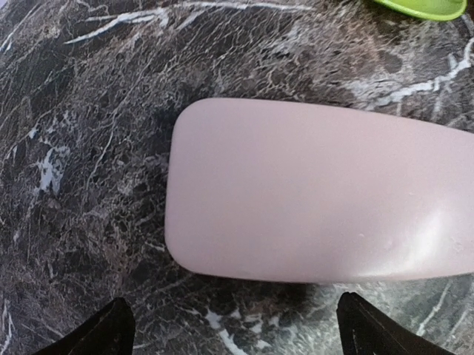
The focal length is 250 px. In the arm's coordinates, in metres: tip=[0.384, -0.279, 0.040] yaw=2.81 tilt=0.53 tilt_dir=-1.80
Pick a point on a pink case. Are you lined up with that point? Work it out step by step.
Pink case: at (289, 191)
Where the gripper would land: (239, 293)
Error right in the image ~ 0.020 m
Error up in the image ~ 0.048 m
Image right, in the arm's axes = (cos(yaw), sin(yaw)) = (cos(2.81), sin(2.81)) = (-0.946, 0.326)
Image up, in the arm's axes = (-sin(yaw), cos(yaw)) = (-0.326, -0.946)
Move = error right * image right + error up * image up = 0.020 * (-0.946, 0.326) + 0.048 * (-0.326, -0.946) = (-0.035, -0.039) m
Target = tip + move = (0.384, -0.279) + (-0.035, -0.039) = (0.349, -0.318) m
Distance to move = sqrt((-0.035)**2 + (-0.039)**2) = 0.052 m
Lined up (within 0.02 m)? 0.052 >= 0.02, so no
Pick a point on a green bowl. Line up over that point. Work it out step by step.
Green bowl: at (422, 11)
Where the gripper would land: (239, 293)
Error right in the image ~ 0.119 m
Error up in the image ~ 0.154 m
Image right, in the arm's axes = (cos(yaw), sin(yaw)) = (cos(2.81), sin(2.81)) = (-0.946, 0.326)
Image up, in the arm's axes = (-sin(yaw), cos(yaw)) = (-0.326, -0.946)
Move = error right * image right + error up * image up = 0.119 * (-0.946, 0.326) + 0.154 * (-0.326, -0.946) = (-0.163, -0.107) m
Target = tip + move = (0.384, -0.279) + (-0.163, -0.107) = (0.221, -0.386) m
Distance to move = sqrt((-0.163)**2 + (-0.107)**2) = 0.195 m
Already lined up (within 0.02 m)? 0.195 >= 0.02, so no
